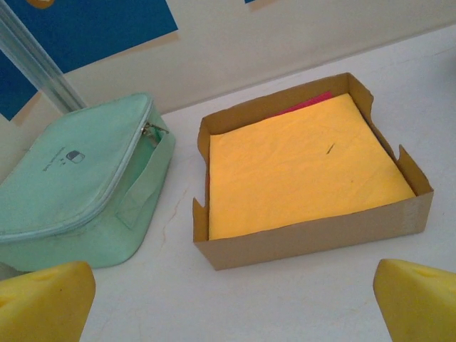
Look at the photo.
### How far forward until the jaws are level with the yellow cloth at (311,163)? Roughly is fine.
23 cm.

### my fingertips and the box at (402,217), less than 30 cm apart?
Yes.

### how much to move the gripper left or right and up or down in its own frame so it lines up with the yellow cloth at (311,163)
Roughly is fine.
Right 9 cm, down 6 cm.

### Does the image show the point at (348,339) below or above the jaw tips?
Below.

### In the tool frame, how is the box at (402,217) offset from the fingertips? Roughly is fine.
Right 14 cm, down 6 cm, forward 13 cm.

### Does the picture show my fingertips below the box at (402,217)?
Yes.

